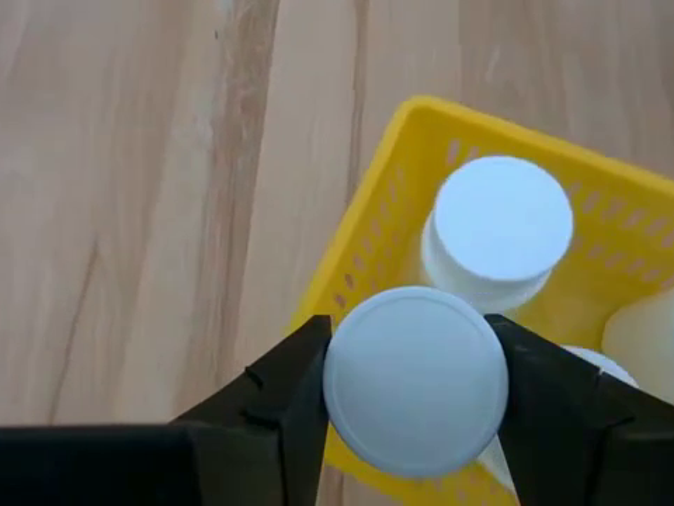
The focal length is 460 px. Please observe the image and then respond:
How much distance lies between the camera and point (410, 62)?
0.217 m

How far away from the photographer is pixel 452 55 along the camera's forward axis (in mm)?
216

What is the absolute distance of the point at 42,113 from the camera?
23.4 centimetres

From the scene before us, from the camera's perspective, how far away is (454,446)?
8.3cm

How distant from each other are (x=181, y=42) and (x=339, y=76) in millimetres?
86

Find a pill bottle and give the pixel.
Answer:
(414, 380)

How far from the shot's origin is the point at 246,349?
186 mm

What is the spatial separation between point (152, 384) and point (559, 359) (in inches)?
6.34

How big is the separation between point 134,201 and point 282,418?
7.03 inches

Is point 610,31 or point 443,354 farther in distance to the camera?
point 610,31

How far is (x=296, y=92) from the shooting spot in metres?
0.220

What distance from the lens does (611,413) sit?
0.192 feet

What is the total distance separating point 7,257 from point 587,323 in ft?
0.823

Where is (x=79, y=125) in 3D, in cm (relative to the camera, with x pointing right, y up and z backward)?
(-12.6, 6.2, -22.9)

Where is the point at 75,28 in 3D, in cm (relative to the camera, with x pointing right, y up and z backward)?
(-14.0, 12.0, -24.8)

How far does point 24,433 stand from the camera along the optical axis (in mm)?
36

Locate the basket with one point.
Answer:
(372,211)

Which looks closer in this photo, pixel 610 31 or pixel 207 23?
pixel 610 31

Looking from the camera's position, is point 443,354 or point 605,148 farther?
point 605,148
